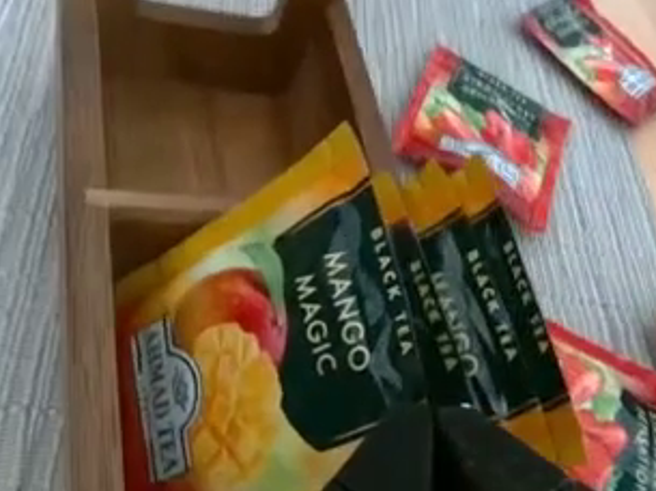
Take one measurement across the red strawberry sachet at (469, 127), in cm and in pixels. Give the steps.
Real size: about 6.4 cm
Opposite edges: (414, 96), (556, 178)
Size in the image = sqrt((556 - 414)^2 + (178 - 96)^2) = 164 px
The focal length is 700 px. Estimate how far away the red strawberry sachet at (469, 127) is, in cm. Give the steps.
Depth = focal length * real size / size in the image = 700 * 6.4 / 164 = 27.3 cm
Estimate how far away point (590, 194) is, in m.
0.283
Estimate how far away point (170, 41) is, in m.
0.202
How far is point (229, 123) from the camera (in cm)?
21.5
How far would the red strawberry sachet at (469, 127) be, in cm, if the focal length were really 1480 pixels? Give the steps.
Depth = focal length * real size / size in the image = 1480 * 6.4 / 164 = 57.8 cm
